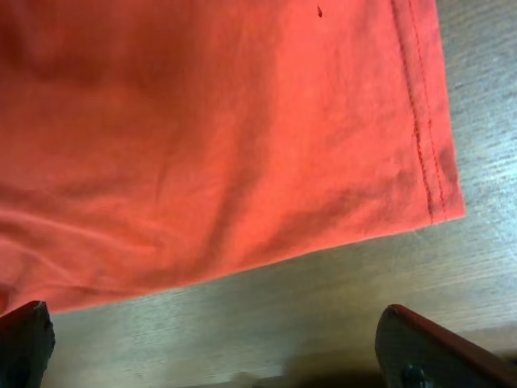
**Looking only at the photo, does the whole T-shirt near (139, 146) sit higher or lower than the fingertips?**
higher

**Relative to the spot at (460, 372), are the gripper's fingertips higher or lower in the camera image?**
higher

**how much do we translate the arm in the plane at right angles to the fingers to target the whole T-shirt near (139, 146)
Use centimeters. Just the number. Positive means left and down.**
(+4.4, -1.2)

